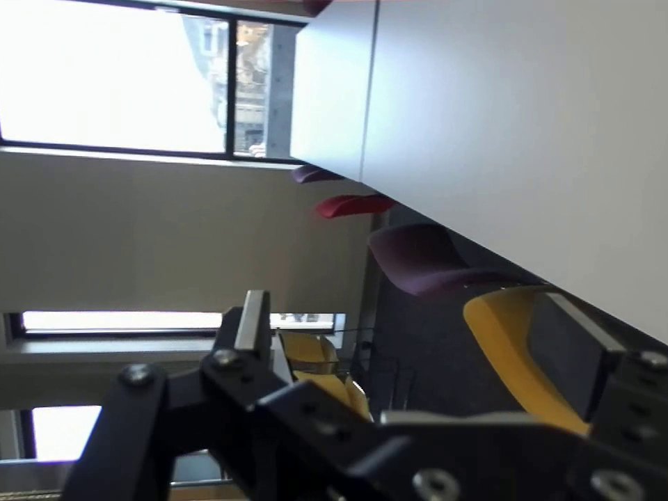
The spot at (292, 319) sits 3.9m from the camera.
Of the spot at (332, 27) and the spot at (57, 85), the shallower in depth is the spot at (332, 27).
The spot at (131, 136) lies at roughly 3.3m from the camera.
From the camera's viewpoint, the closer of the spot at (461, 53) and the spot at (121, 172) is the spot at (461, 53).
